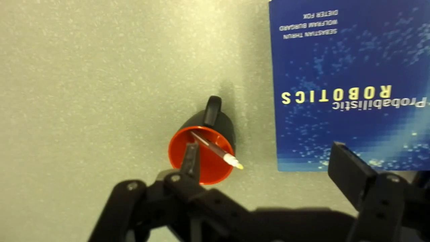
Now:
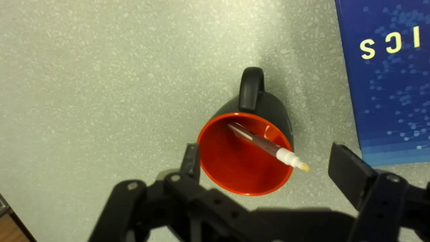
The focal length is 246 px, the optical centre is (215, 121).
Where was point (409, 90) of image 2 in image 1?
[306, 126]
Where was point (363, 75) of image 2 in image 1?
[282, 113]
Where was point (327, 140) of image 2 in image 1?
[257, 151]
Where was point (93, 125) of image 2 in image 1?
[70, 116]
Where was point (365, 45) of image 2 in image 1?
[285, 95]
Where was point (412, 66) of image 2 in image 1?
[308, 112]
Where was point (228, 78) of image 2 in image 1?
[195, 97]
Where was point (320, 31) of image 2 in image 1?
[261, 78]
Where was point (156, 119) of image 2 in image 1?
[130, 118]
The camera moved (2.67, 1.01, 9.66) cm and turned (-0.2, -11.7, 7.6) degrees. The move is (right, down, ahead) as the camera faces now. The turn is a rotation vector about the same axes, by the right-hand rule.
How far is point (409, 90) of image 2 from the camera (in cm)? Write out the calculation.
Same point in image 1: (306, 126)
Lens distortion: small
Corrected for the turn = (306, 126) rotated by (0.2, 11.7, -7.6) degrees = (368, 109)
Shift in x = 368 - 409 = -41 px
Pixels from centre = 368 - 215 = 153 px
Depth = (focal length * move right - pixels from centre * move ahead) / shift = (246 * 2.67 - 153 * 9.66) / (-41) = (656.82 - 1477.98) / (-41) = -821.16 / (-41) = 20.0 cm
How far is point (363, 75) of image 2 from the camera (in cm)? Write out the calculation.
Same point in image 1: (282, 113)
Lens distortion: small
Corrected for the turn = (282, 113) rotated by (0.2, 11.7, -7.6) degrees = (338, 98)
Shift in x = 338 - 363 = -25 px
Pixels from centre = 338 - 215 = 123 px
Depth = (focal length * move right - pixels from centre * move ahead) / shift = (246 * 2.67 - 123 * 9.66) / (-25) = (656.82 - 1188.18) / (-25) = -531.36 / (-25) = 21.3 cm
